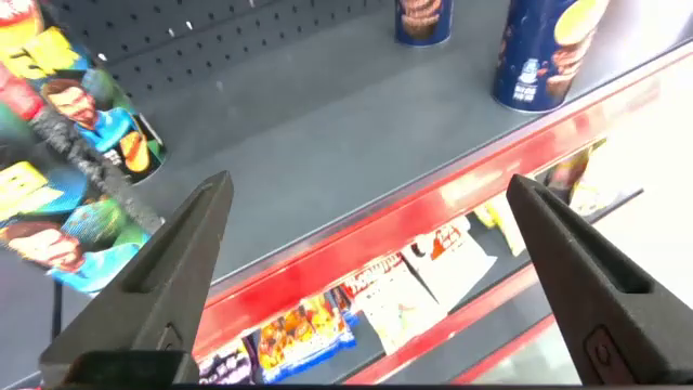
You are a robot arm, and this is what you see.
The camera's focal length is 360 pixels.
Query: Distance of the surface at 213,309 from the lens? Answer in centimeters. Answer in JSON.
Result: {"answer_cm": 25}
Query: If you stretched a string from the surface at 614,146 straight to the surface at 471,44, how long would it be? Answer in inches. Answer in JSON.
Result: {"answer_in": 16}
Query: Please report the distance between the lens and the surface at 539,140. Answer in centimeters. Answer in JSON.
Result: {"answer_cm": 31}
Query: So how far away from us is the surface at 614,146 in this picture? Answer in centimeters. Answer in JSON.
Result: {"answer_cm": 61}
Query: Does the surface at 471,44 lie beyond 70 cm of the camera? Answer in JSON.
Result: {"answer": false}
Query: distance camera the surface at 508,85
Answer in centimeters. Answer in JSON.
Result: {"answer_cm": 31}
